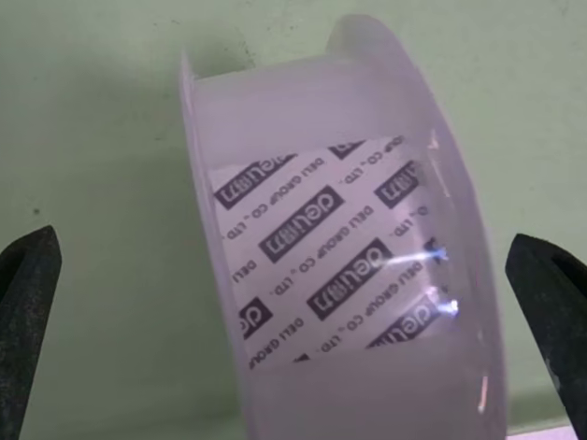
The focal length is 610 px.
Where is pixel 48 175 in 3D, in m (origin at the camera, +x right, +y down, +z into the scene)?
(-0.075, -0.014, 0.178)

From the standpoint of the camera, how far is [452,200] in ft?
0.28

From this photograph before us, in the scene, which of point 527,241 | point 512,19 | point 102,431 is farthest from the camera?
point 512,19

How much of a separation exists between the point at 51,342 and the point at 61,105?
72 millimetres

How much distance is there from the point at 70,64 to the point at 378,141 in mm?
127

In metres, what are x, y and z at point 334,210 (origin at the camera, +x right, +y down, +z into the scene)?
(0.005, -0.001, 0.085)

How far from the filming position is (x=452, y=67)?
0.19 m

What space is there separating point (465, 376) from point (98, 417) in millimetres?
128

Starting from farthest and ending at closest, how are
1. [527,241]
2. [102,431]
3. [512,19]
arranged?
[512,19]
[102,431]
[527,241]

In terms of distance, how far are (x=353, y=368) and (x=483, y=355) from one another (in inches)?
0.70

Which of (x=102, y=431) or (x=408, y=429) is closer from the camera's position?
(x=408, y=429)

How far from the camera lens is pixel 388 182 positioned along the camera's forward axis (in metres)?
0.09

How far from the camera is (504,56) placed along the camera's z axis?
19.6 centimetres

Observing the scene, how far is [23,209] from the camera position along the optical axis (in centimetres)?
17.6

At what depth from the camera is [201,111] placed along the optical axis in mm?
96

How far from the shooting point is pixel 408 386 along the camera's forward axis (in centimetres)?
8.3

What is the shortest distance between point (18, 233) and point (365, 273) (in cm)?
13.1

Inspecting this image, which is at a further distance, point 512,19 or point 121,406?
point 512,19

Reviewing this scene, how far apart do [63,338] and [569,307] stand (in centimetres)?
13.7

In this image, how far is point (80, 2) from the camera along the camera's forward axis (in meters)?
0.18

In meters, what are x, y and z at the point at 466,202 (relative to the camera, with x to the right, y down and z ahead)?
(0.024, -0.002, 0.087)

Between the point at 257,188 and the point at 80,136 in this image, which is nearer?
the point at 257,188

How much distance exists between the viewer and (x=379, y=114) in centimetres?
9.3
